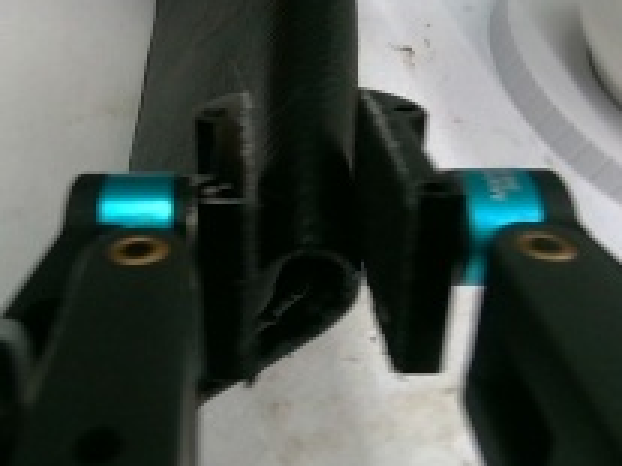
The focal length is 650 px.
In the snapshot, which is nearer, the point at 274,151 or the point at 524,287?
the point at 524,287

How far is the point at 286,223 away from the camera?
0.103 meters

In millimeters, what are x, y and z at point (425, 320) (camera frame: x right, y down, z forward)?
(15, 12, 91)

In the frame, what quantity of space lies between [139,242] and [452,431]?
0.142 metres

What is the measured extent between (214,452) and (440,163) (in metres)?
0.137

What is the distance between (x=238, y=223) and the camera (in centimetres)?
8.5

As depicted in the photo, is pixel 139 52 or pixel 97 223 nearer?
pixel 97 223

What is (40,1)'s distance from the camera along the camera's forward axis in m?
0.230

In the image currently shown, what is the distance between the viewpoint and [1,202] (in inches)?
7.17

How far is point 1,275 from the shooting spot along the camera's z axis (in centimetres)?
17.1

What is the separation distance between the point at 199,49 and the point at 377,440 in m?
0.117

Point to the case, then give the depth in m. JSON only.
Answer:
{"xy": [262, 22], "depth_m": 0.146}

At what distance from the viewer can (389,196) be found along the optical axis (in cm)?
9.4

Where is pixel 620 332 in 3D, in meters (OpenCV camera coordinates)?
(0.029, 0.009, 0.064)

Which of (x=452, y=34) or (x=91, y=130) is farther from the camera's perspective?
(x=452, y=34)

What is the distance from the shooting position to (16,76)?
208mm

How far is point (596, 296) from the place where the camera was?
69mm
